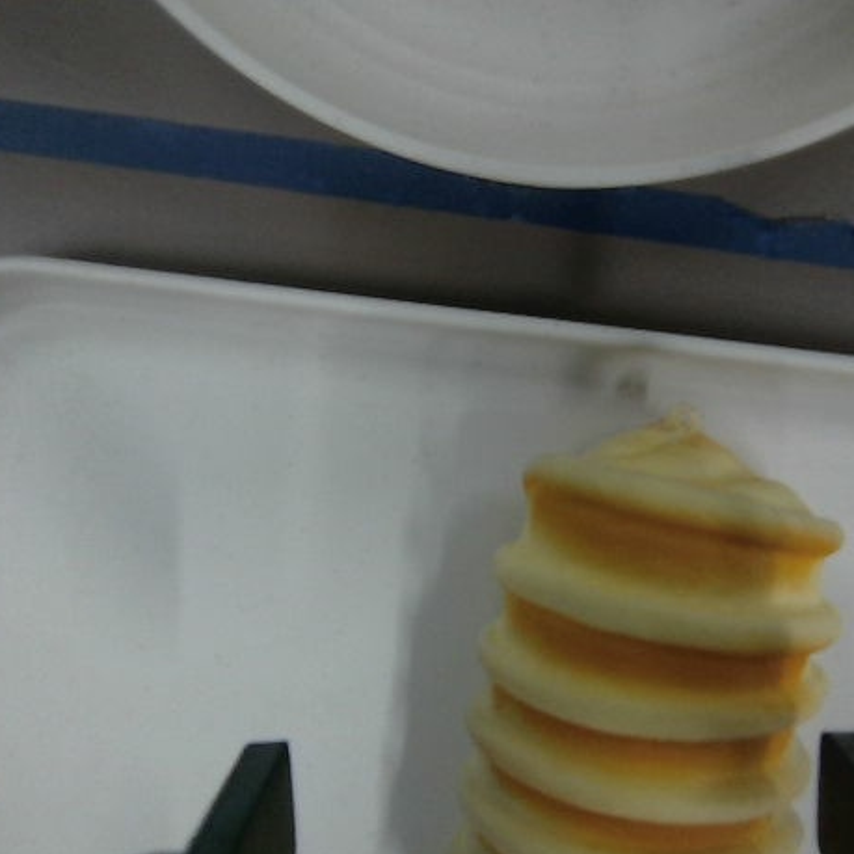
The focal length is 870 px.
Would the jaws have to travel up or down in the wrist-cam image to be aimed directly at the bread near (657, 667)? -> up
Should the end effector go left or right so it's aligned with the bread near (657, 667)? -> right
